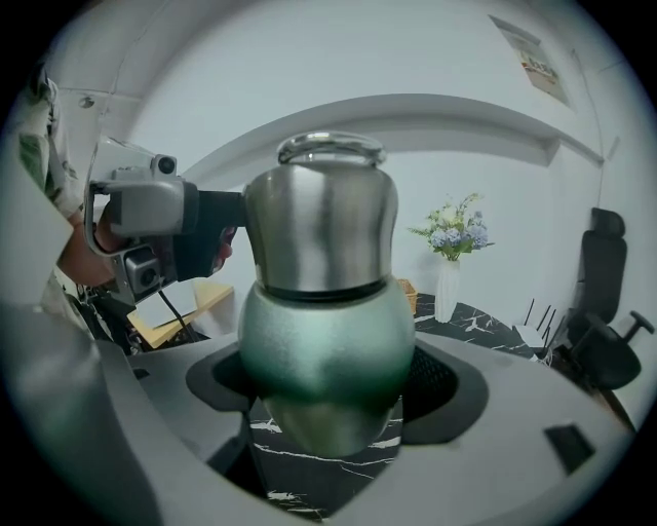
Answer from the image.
Pixel (319, 231) is at a depth of 5.5 centimetres.
Seen from the camera, the green travel cup near (326, 349) lies at a depth of 5.4 centimetres.
The estimated distance from the green travel cup near (326, 349) to pixel (359, 236) is 4.6 centimetres.
Between pixel (365, 284) and pixel (319, 231), the distance is 2.9 centimetres.
The distance separating pixel (213, 315) and pixel (397, 222) is roughly 161.8 centimetres.
